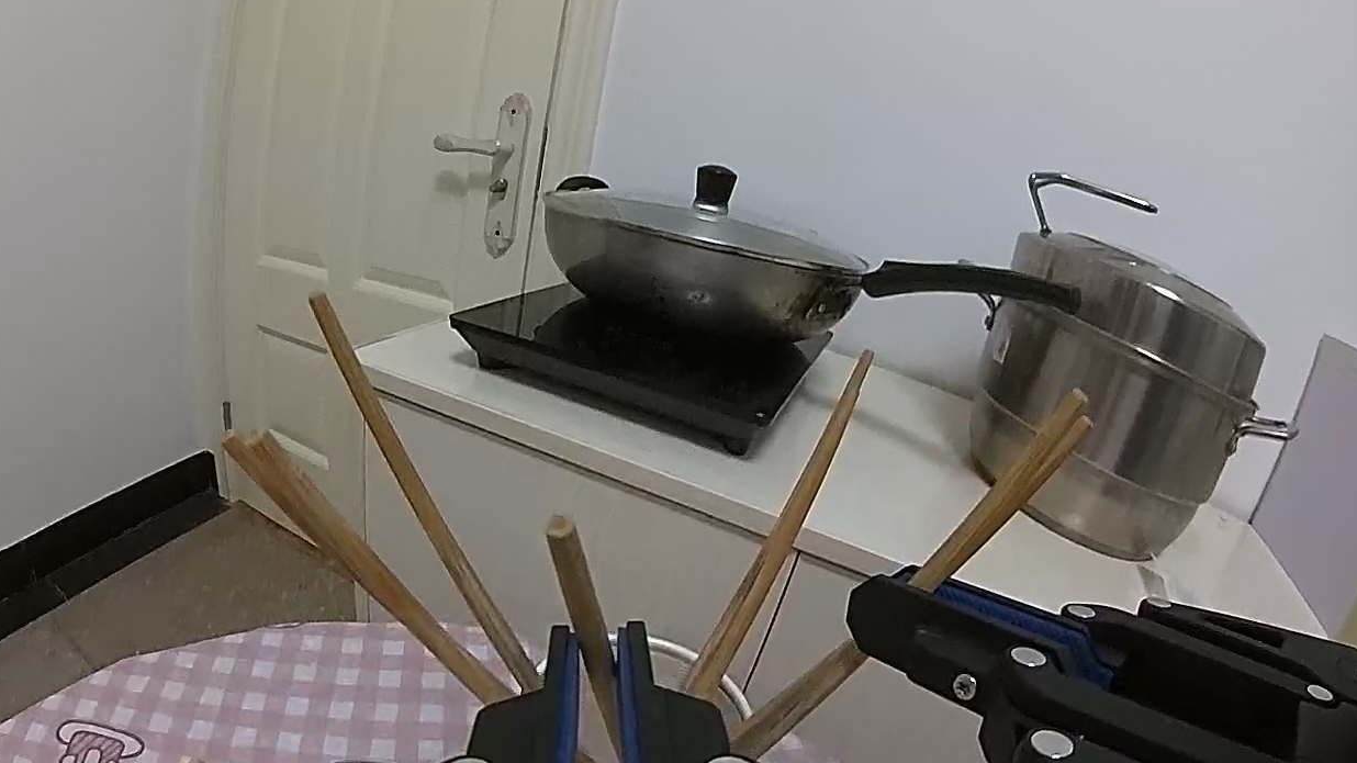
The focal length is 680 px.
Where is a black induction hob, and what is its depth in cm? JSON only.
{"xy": [646, 358], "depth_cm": 55.4}
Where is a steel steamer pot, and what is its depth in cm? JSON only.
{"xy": [1129, 413], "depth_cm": 41.7}
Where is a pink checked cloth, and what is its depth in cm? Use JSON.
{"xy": [239, 742], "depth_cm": 28.4}
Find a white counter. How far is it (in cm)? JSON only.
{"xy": [865, 501], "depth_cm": 47.8}
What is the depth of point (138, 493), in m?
1.420
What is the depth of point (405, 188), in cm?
105.8
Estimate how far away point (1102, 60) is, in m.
0.537
